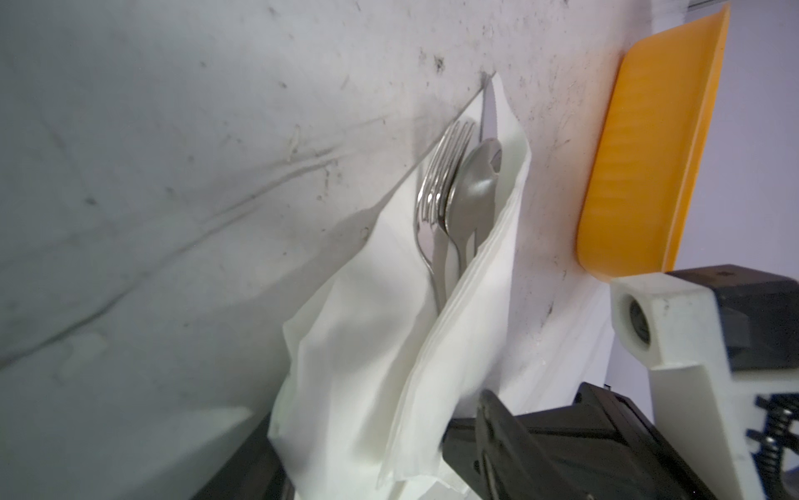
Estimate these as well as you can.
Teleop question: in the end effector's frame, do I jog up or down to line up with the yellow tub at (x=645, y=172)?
It's up in the gripper's frame.

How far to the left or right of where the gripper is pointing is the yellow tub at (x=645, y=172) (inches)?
Just about 8.5 inches right.

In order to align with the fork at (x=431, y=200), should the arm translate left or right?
Easy: right.

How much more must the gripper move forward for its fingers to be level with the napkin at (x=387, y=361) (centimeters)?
Around 2.0 centimeters to go.

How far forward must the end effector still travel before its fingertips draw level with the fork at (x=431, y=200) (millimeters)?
56 millimeters or so.

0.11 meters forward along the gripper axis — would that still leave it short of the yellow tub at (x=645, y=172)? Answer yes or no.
Yes

